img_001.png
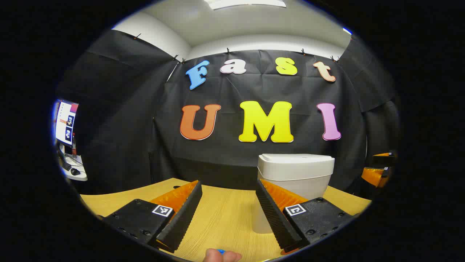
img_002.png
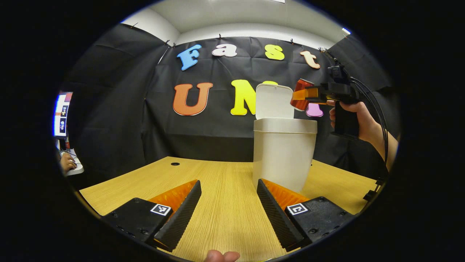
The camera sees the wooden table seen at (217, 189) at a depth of 14.3 inches.
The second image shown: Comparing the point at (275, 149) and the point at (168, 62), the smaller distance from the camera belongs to the point at (275, 149).
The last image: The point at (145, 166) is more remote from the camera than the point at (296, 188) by 7.1 inches.
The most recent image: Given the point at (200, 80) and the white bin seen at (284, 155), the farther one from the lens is the point at (200, 80).
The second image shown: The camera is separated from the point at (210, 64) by 29.4 inches.
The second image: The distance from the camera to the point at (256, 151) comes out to 14.9 inches.
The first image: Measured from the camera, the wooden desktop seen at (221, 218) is 11.9 inches away.
